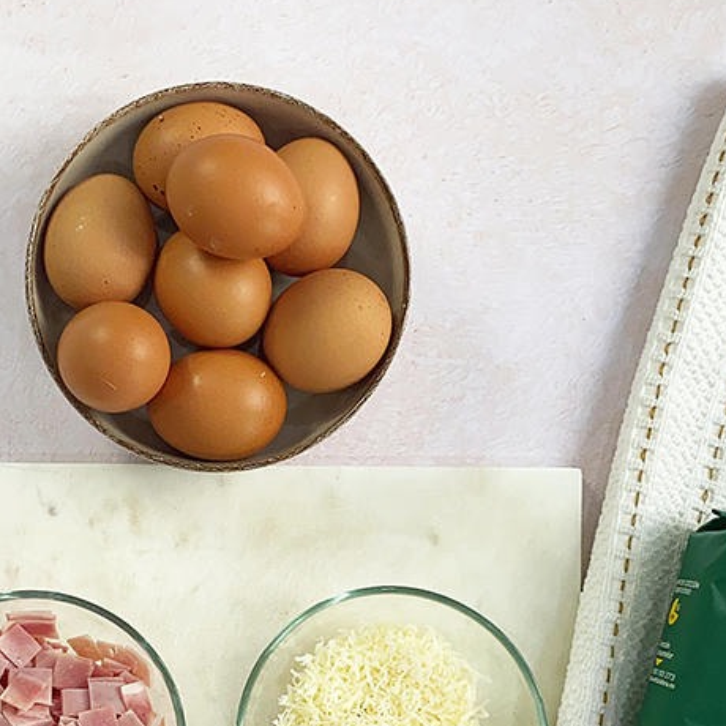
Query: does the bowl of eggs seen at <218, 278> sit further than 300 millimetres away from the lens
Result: yes
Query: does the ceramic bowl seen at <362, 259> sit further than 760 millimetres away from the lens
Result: no
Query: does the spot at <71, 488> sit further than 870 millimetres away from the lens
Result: no
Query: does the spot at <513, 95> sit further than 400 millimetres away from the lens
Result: yes
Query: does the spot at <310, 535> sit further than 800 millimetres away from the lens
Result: no
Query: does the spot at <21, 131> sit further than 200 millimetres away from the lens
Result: yes
